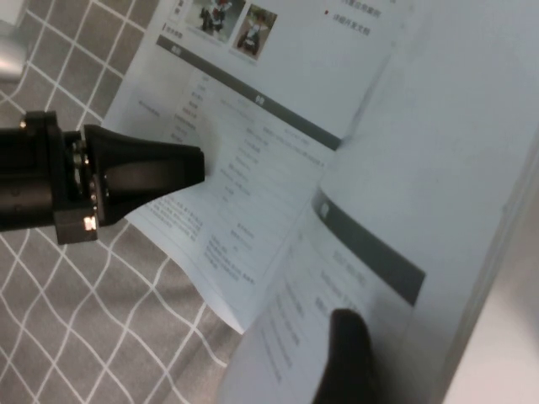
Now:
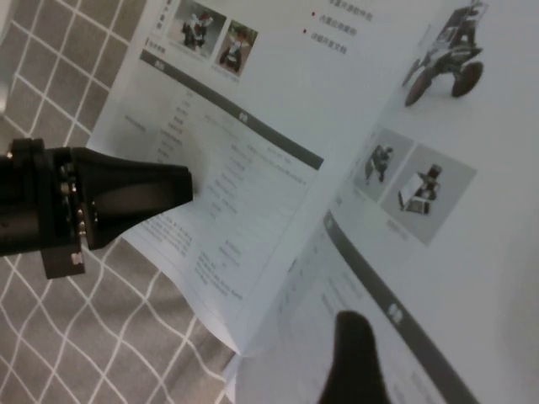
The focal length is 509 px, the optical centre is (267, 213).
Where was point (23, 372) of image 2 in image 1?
[22, 365]
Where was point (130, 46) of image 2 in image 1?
[147, 33]
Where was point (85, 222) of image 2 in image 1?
[96, 196]
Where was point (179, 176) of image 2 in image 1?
[192, 155]
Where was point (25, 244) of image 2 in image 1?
[35, 217]
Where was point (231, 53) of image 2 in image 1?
[249, 37]
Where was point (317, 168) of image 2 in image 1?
[334, 149]
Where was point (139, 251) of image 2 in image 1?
[148, 237]
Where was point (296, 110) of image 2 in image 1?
[315, 91]
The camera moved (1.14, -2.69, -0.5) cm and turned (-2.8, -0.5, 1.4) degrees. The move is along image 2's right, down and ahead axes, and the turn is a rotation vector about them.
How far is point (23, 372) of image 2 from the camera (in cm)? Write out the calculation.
In image 1: (22, 365)
Lens distortion: small
Corrected for the turn = (22, 365) rotated by (2.8, 0.5, -1.4) degrees = (34, 343)
Disparity in y = 343 − 372 = -29 px
Pixels from centre = 343 − 213 = 130 px
Depth = (focal length × move down − pixels from centre × move ahead) ÷ disparity = (509 × (-2.69) − 130 × (-0.5)) ÷ (-29) = (-1369.21 − (-65)) ÷ (-29) = -1304.21 ÷ (-29) = 45.0 cm
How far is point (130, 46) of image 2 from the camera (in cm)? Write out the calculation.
In image 1: (147, 33)
Lens distortion: small
Corrected for the turn = (147, 33) rotated by (2.8, 0.5, -1.4) degrees = (145, 8)
Disparity in y = 8 − 46 = -38 px
Pixels from centre = 8 − 213 = -205 px
Depth = (focal length × move down − pixels from centre × move ahead) ÷ disparity = (509 × (-2.69) − (-205) × (-0.5)) ÷ (-38) = (-1369.21 − 102.5) ÷ (-38) = -1471.71 ÷ (-38) = 38.7 cm
